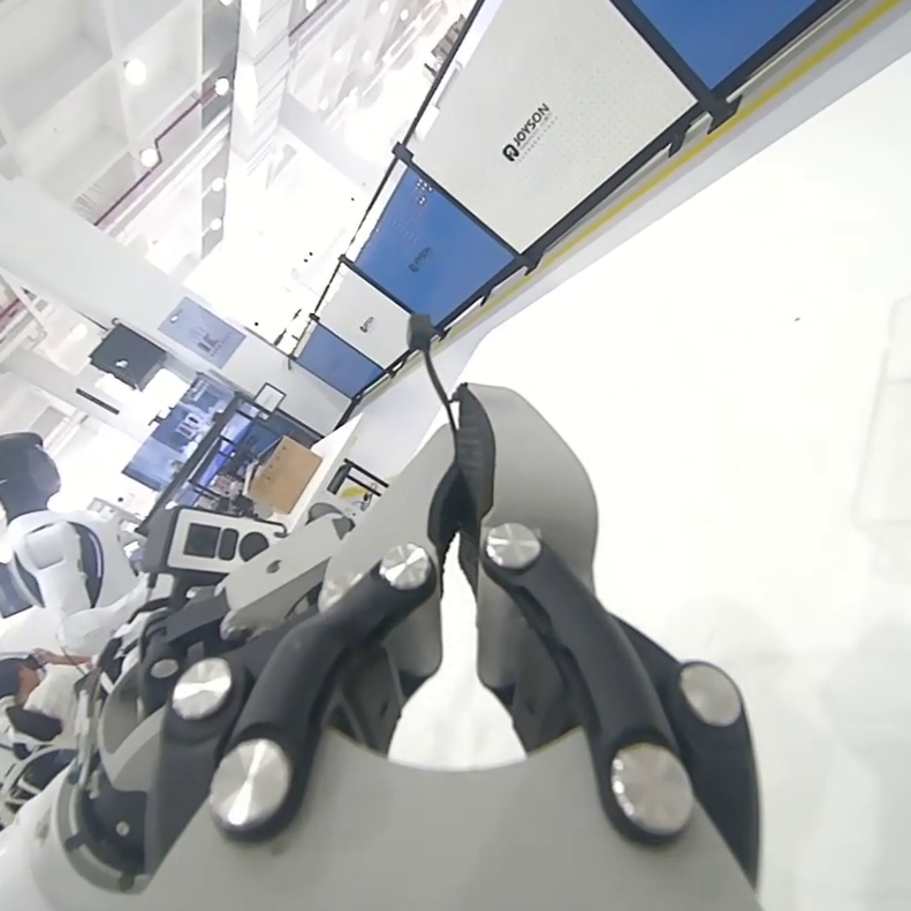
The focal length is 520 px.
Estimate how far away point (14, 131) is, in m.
3.936
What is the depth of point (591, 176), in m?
2.609
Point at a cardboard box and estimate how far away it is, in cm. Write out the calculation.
Pixel: (280, 481)
Edge pixels: (266, 505), (301, 445)
Apparent size = sqrt((301 - 266)**2 + (505 - 445)**2) = 69 px
Real size ~ 22.6 cm
Depth = focal length * real size / apparent size = 520 * 22.6 / 69 = 170.3 cm
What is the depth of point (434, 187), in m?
3.038
